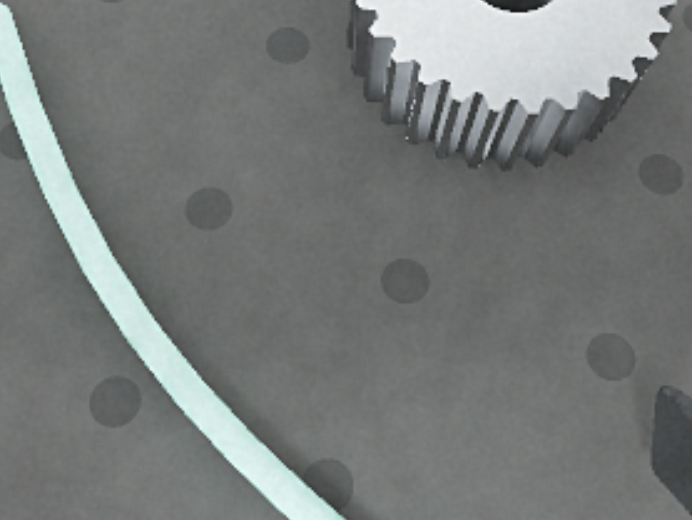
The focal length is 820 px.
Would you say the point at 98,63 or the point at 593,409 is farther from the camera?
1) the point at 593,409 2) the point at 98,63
2)
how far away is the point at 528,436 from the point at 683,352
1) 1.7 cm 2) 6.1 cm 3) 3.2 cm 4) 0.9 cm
3)
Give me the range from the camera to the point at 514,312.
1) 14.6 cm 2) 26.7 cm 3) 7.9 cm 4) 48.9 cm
1)
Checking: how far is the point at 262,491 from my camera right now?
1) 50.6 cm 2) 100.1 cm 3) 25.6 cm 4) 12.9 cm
4)
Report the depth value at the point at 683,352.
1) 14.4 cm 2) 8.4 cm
1)
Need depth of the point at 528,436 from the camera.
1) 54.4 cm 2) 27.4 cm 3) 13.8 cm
3)
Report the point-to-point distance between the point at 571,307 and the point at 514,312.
1.0 cm
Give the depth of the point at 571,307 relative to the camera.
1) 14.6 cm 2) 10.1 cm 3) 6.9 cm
1)
